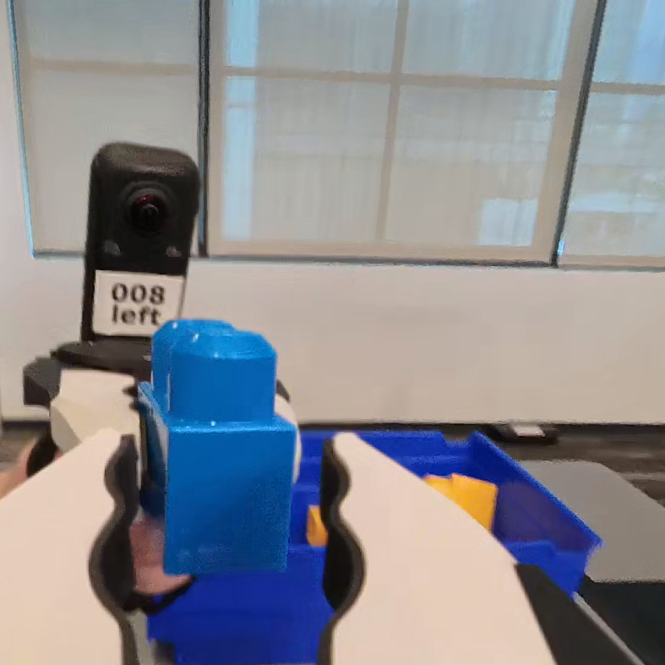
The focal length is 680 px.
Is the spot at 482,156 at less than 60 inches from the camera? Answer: no
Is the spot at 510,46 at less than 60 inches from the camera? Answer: no
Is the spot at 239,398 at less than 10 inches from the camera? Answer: yes
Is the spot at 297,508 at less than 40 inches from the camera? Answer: yes
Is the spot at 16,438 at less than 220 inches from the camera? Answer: yes
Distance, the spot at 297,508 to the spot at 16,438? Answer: Estimated: 2535 millimeters.
